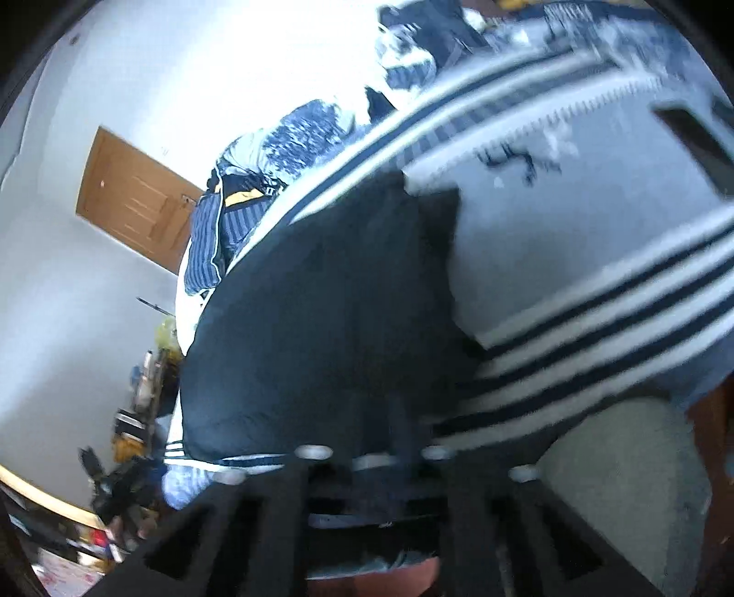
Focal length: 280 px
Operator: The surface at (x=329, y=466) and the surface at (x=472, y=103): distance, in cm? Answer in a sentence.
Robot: The surface at (x=329, y=466) and the surface at (x=472, y=103) are 55.8 cm apart.
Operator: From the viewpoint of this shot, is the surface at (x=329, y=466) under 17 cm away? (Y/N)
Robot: Y
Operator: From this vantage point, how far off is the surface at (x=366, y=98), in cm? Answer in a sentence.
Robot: From the lens, the surface at (x=366, y=98) is about 60.8 cm away.
